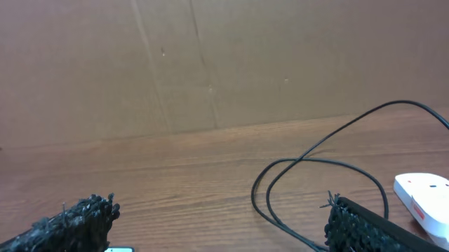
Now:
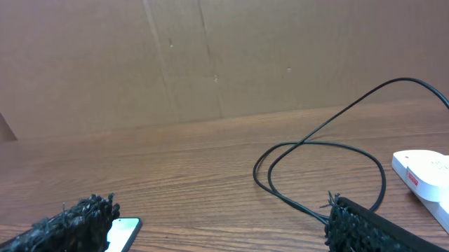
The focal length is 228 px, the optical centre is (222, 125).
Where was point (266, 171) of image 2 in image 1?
[264, 192]
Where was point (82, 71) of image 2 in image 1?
[69, 79]
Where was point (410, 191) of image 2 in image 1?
[413, 220]
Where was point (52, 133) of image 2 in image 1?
[39, 142]
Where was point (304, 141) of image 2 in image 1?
[303, 158]
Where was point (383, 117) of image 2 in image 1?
[381, 131]
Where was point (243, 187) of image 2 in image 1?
[241, 211]
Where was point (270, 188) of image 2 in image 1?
[269, 213]
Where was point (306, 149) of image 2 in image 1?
[304, 167]
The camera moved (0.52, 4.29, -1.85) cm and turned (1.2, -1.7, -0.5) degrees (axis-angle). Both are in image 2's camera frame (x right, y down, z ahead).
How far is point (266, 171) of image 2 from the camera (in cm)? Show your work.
In image 1: (264, 192)
Lens distortion: small
Without the rotation = (264, 192) rotated by (-1.2, 1.7, 0.5) degrees = (271, 198)
Disparity in y = 198 - 171 = 27 px
Pixels from centre = 198 - 125 = 73 px
Depth = (focal length * move down - pixels from centre * move ahead) / disparity = (228 * 4.29 - 73 * (-1.85)) / 27 = (978.12 - (-135.05)) / 27 = 1113.17 / 27 = 41.2 cm
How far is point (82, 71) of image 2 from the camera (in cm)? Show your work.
In image 1: (69, 79)
Lens distortion: small
Without the rotation = (69, 79) rotated by (-1.2, 1.7, 0.5) degrees = (80, 84)
Disparity in y = 84 - 71 = 13 px
Pixels from centre = 84 - 125 = -41 px
Depth = (focal length * move down - pixels from centre * move ahead) / disparity = (228 * 4.29 - (-41) * (-1.85)) / 13 = (978.12 - 75.85) / 13 = 902.27 / 13 = 69.4 cm
